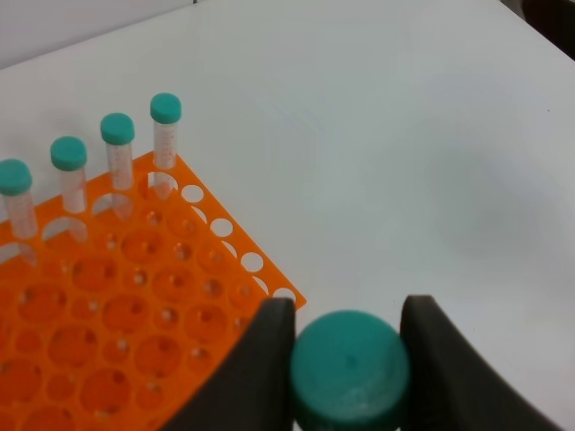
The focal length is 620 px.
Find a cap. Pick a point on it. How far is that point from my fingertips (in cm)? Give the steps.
Where the fingertips would meet: pixel (347, 339), depth ≈ 12.4 cm
Cap: pixel (350, 372), depth ≈ 10.4 cm
Forward = object depth − fingertip depth = 10.4 − 12.4 = -2.0 cm
Right of the fingertips ≈ 0.0 cm
Down from the fingertips ≈ 0.1 cm
Straight-line distance = √(forward² + right² + down²) = √((-2.0)² + 0.0² + 0.1²) = 2.0 cm
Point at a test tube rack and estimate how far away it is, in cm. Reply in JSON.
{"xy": [127, 301], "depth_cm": 41.2}
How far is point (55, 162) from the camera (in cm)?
36.6
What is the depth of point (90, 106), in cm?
52.7
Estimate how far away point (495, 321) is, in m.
0.484
